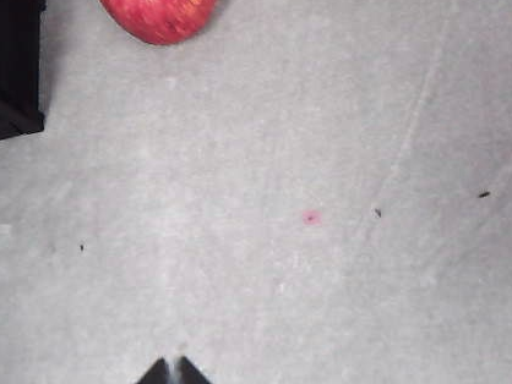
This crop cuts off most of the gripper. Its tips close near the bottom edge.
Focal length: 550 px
Seen from the gripper's frame, the fingertips reach the red apple by moving 0.8 cm left, 9.6 cm up and 25.9 cm forward.
